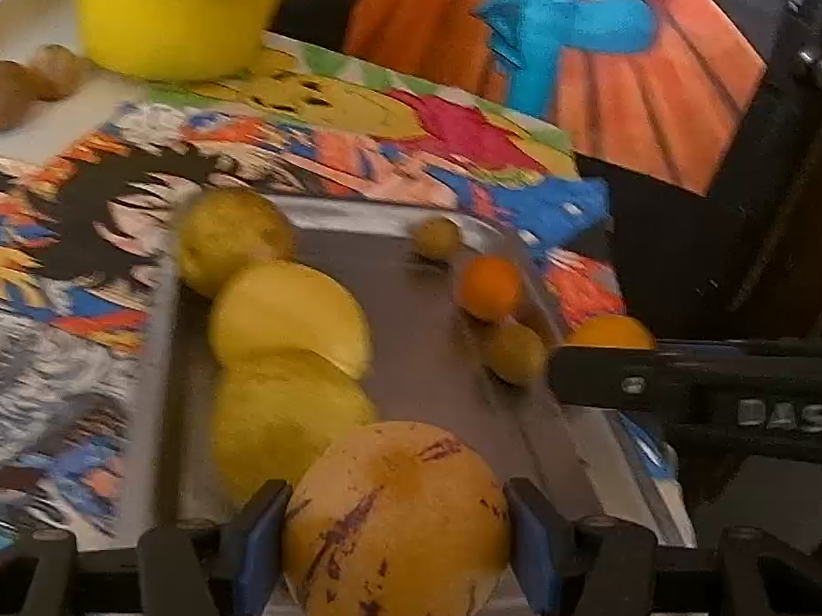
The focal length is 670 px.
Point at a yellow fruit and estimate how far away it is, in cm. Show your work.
Location: (274, 304)
Endpoints: (212, 309), (368, 325)
Span in the image = sqrt((368 - 212)^2 + (325 - 309)^2) = 157 px
Actual span: about 6.0 cm
Depth = focal length * actual span / span in the image = 670 * 6.0 / 157 = 25.6 cm
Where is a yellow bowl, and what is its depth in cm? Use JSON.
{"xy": [140, 30], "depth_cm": 45.4}
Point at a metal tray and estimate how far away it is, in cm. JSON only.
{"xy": [427, 373], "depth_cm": 30.2}
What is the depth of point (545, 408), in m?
0.30
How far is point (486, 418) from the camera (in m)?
0.29
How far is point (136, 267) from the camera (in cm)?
31.1
